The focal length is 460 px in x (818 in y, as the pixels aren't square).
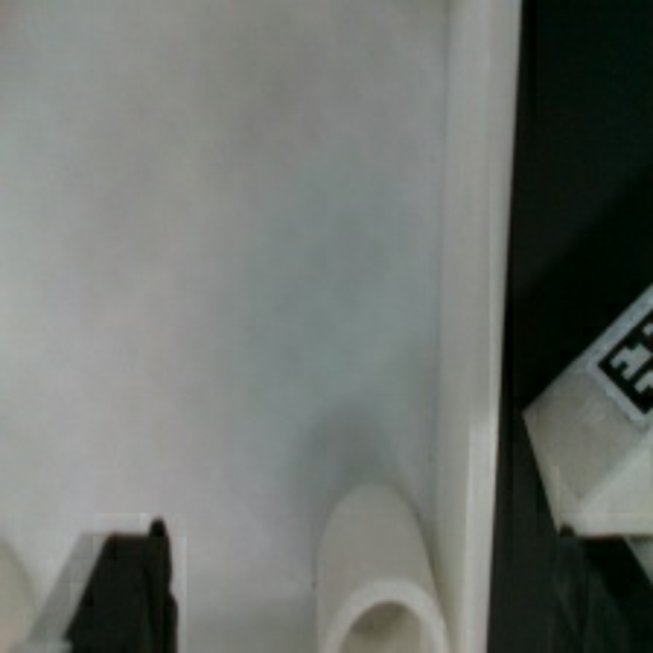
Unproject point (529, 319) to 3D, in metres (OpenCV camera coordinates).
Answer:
(0.056, 0.000, 0.132)

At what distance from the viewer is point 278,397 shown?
12.9 cm

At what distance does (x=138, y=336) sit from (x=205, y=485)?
3.0cm

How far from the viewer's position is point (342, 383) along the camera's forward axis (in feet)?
0.427

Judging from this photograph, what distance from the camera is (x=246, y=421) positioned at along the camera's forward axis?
13.0 centimetres

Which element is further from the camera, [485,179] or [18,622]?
[18,622]

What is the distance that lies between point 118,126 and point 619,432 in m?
0.133

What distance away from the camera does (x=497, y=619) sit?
151mm

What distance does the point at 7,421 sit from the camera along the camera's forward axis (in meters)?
0.124

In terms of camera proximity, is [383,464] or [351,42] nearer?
[351,42]

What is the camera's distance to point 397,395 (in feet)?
0.433

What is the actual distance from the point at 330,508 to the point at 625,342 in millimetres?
87

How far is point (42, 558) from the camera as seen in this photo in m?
0.131

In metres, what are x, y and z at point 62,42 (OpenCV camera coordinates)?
(-0.064, -0.037, 0.109)

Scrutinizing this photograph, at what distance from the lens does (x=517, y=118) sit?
0.122m

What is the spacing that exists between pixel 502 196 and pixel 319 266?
47 millimetres

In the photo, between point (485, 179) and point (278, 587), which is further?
point (278, 587)

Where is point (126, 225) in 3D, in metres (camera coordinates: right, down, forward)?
(-0.052, -0.014, 0.118)

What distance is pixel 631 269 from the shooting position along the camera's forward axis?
0.429 feet

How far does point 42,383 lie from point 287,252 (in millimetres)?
68
